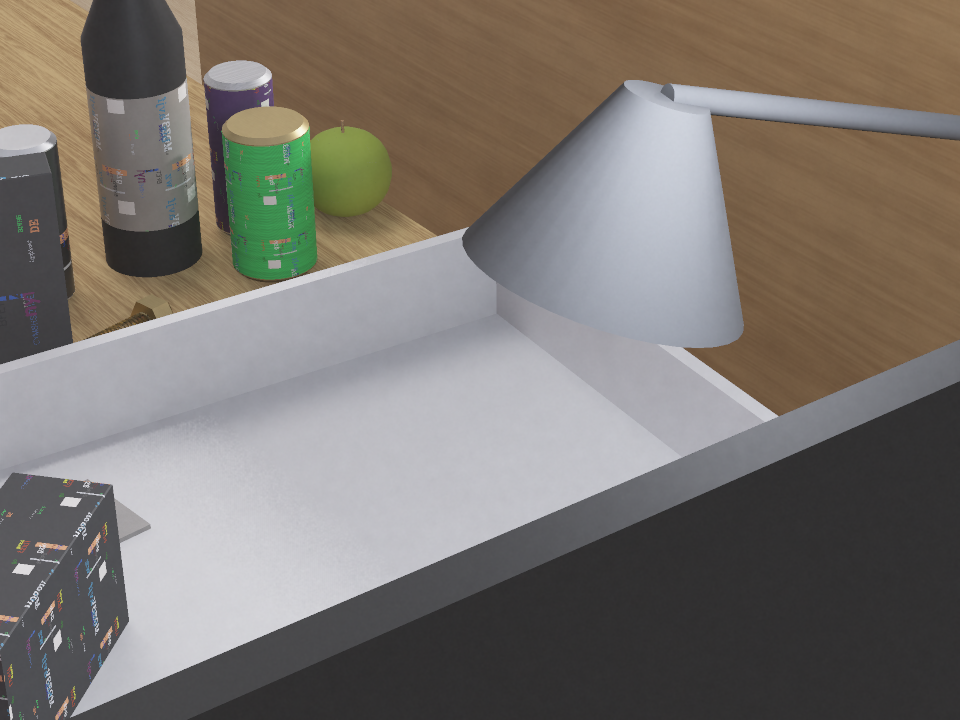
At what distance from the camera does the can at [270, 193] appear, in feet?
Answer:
About 5.5ft
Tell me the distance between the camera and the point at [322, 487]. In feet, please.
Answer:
About 4.8ft
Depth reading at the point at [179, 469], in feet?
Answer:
About 4.9ft
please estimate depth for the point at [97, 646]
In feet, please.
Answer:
About 4.3ft
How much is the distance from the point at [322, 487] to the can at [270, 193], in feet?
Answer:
About 1.0ft
